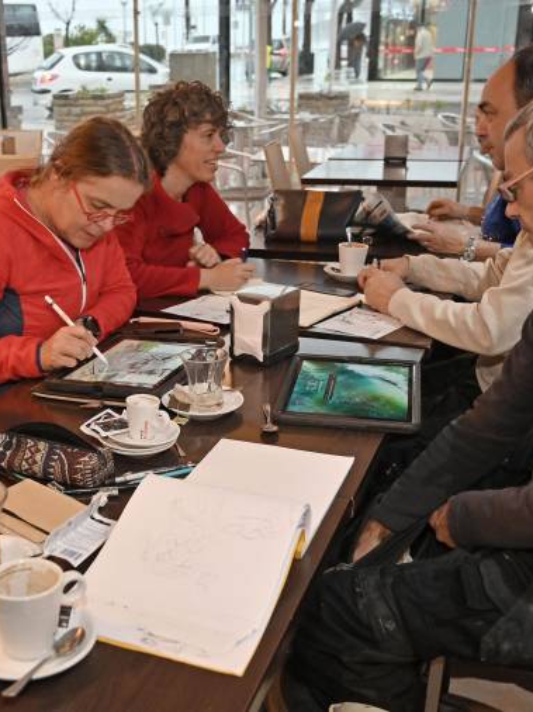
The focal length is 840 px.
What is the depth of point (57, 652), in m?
0.99
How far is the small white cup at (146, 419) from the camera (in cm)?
154.7
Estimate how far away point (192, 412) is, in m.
1.69
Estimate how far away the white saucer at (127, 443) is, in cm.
153.8
